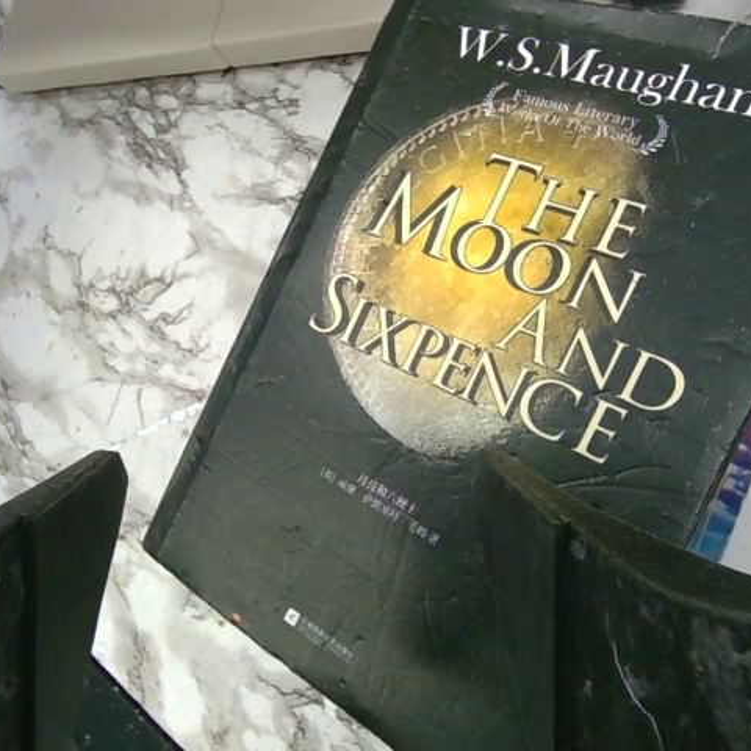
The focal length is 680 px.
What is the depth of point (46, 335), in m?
0.488
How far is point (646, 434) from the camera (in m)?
0.172
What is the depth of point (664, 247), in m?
0.176
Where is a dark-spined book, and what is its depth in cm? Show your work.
Pixel: (590, 183)
Opposite edges: (293, 220), (739, 441)
Apparent size = sqrt((739 - 293)^2 + (441 - 220)^2) = 498 px
Actual size: about 14.9 cm
Distance from the camera = focal length * actual size / apparent size = 680 * 14.9 / 498 = 20.3 cm
